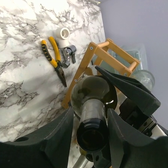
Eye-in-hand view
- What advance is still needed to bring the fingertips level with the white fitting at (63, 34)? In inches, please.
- 13.9 inches
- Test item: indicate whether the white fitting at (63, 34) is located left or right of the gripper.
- left
